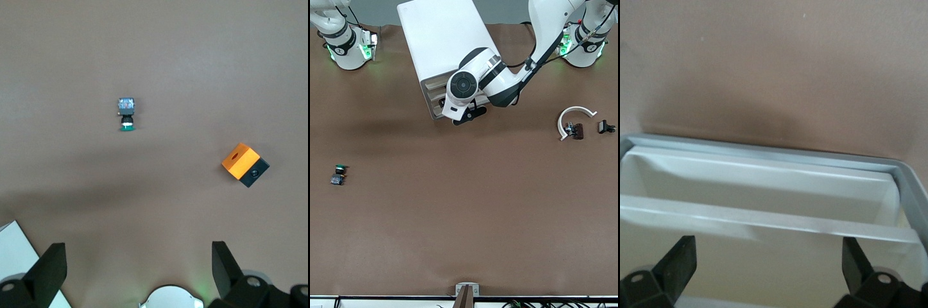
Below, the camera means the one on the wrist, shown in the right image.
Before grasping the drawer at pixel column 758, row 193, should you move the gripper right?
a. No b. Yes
a
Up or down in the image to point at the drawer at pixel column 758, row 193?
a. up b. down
a
